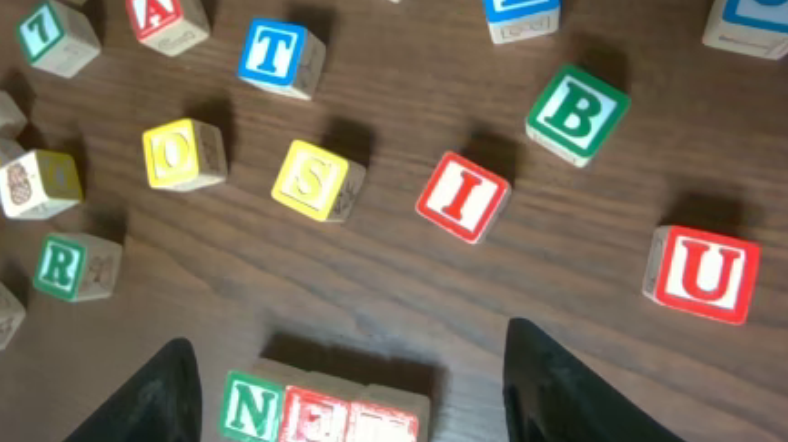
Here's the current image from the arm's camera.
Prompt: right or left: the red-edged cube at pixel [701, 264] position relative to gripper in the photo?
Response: Right

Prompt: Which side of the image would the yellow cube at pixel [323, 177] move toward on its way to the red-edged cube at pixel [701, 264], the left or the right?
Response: Right

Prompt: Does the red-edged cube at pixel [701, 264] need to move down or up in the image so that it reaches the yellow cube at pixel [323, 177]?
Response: Up

